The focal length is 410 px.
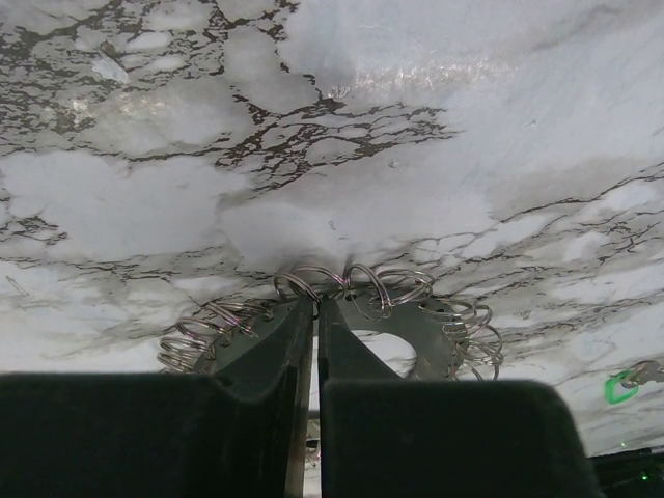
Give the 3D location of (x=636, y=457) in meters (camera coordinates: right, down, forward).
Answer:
(0.325, 0.219, 0.434)

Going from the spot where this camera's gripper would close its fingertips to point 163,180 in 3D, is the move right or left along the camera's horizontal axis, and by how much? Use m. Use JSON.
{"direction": "left", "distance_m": 0.043}

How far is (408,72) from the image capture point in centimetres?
10.5

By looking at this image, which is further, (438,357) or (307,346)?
(438,357)

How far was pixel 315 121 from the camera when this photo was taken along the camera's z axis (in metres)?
0.11

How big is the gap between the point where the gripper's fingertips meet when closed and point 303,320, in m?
0.03

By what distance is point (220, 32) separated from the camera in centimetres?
9.2

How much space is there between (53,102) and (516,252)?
0.526ft

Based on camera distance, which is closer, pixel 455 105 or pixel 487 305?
pixel 455 105

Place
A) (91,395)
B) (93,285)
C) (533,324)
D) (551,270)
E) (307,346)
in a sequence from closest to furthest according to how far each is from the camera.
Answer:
1. (91,395)
2. (307,346)
3. (93,285)
4. (551,270)
5. (533,324)

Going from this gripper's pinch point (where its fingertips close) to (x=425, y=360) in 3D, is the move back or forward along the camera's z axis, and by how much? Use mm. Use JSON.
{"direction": "forward", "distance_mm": 60}

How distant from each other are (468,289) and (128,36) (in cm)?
15.0

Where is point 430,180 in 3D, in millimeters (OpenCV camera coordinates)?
(31, -24, 131)

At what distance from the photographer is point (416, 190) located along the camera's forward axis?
0.13 meters

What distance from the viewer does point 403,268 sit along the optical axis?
0.524 feet

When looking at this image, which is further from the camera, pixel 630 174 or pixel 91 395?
pixel 630 174

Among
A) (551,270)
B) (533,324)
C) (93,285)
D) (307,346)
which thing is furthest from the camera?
(533,324)

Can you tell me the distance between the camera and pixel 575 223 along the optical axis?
0.16 meters

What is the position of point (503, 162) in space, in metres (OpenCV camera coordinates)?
(0.054, -0.030, 0.131)

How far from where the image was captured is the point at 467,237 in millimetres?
153

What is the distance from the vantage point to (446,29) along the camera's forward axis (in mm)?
99

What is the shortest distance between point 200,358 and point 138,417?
0.16 meters

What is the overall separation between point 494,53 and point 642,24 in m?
0.04

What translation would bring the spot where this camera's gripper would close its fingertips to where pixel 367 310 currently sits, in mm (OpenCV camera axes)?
(20, 5, 22)

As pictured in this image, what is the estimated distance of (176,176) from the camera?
0.383ft

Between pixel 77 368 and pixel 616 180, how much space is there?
228mm

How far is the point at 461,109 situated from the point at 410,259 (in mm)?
61
